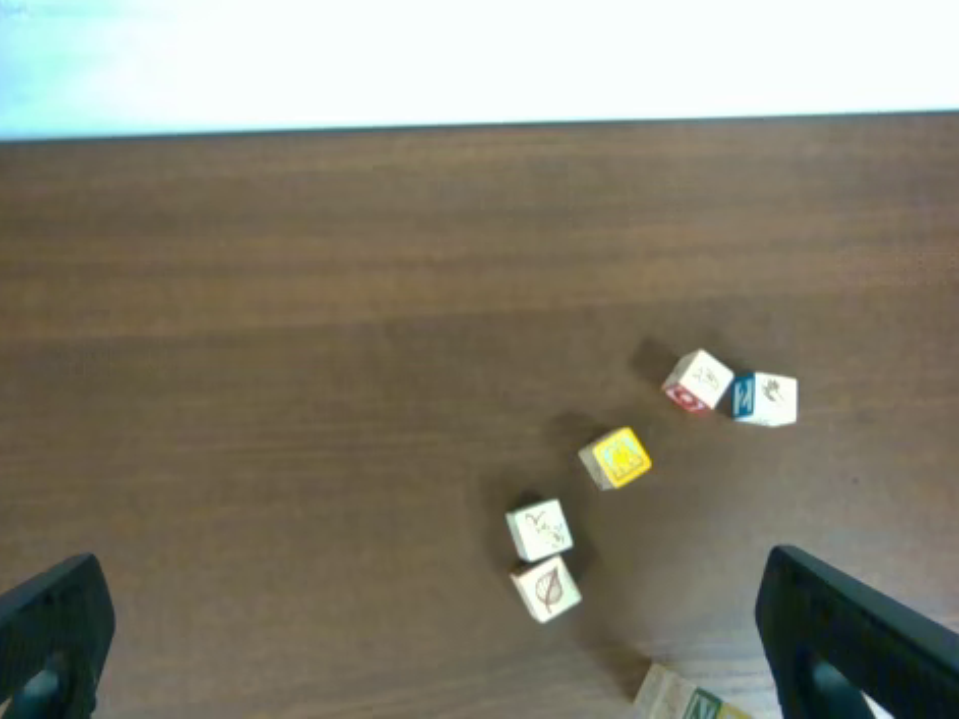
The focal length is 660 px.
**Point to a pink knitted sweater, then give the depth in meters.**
I don't see any pink knitted sweater in this image.

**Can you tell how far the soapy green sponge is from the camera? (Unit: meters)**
I don't see any soapy green sponge in this image.

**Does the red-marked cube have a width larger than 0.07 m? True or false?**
False

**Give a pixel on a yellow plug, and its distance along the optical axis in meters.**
I can't spot any yellow plug.

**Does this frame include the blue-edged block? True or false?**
True

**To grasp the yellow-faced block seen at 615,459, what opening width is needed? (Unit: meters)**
Approx. 0.040 m

